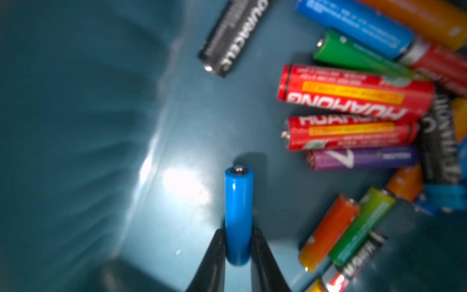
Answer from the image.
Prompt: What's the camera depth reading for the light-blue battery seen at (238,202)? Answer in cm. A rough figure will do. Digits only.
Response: 8

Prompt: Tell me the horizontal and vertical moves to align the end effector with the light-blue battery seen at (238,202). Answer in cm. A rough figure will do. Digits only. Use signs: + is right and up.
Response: 0, 3

